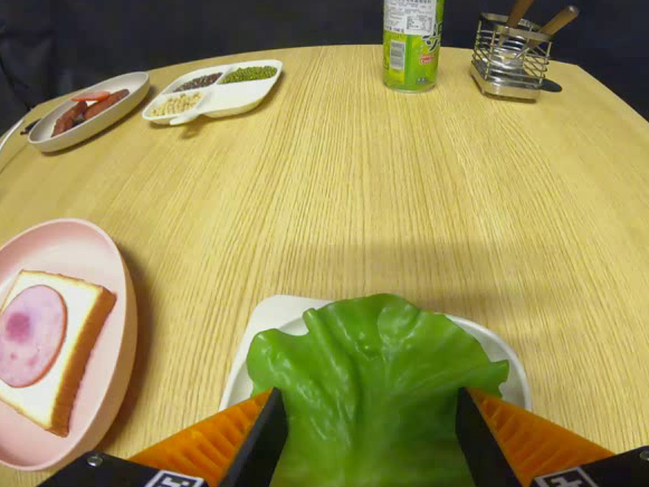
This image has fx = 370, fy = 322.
**Question:** What's the camera's distance to the leafy greens seen at (369, 414)? Don't use digits.
**Answer:** one hundred thirty millimetres

**Question:** Is the surface at (75, 290) set back farther from the camera than the table seen at (430, 202)? Return a boolean.
**Answer:** false

**Question:** How much depth separates the surface at (482, 64) from the surface at (368, 54)? Don't use digits.
**Answer:** one hundred thirty-seven millimetres

**Question:** Relative to the camera, is the surface at (343, 231) farther off than the surface at (561, 384)? Return a boolean.
**Answer:** true

**Question:** Report the depth value at the surface at (227, 400). Don't use digits.
**Answer:** one hundred sixty-one millimetres

**Question:** How far is the leafy greens seen at (369, 414) from the surface at (508, 320)? Don't use digits.
**Answer:** one hundred millimetres

**Question:** Under 90 millimetres from the camera, the surface at (508, 320)? Return a boolean.
**Answer:** false

